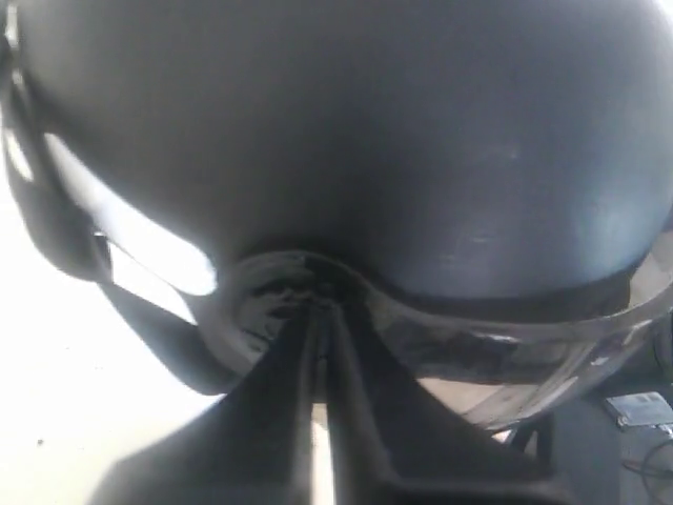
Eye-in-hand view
The spot at pixel (361, 369) sits 0.09 meters from the camera.
In camera coordinates, the spot at pixel (367, 308) has a depth of 0.12 meters.
Given the spot at pixel (235, 456) and the spot at pixel (62, 488), the farther one from the lens is the spot at pixel (62, 488).
The estimated depth of the spot at pixel (469, 455) from the camera is 0.06 meters.
Ranking the spot at pixel (524, 462) and the spot at pixel (35, 445) by depth, the farther comes out as the spot at pixel (35, 445).
The vector from the spot at pixel (524, 462) to the spot at pixel (35, 445) has a length of 0.36 meters.
